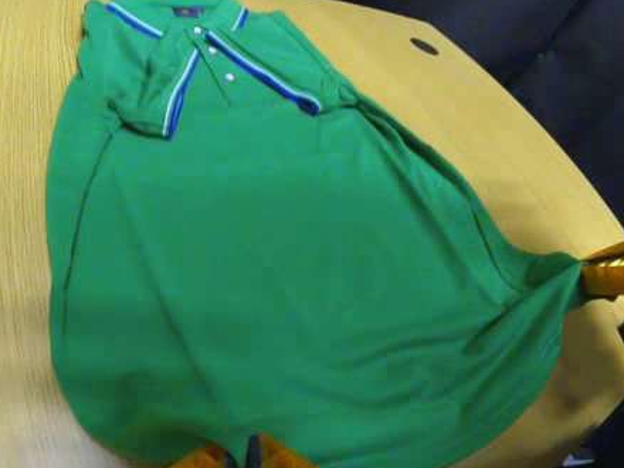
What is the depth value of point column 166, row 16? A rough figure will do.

That's 0.42 m.

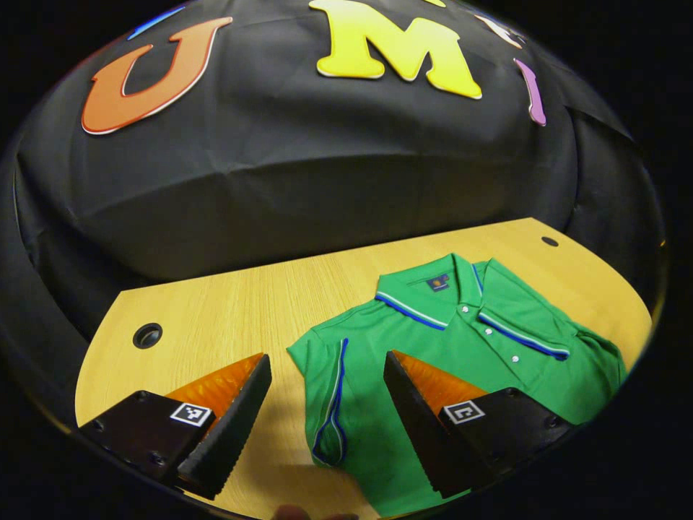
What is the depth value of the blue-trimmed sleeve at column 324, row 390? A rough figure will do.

That's 0.16 m.

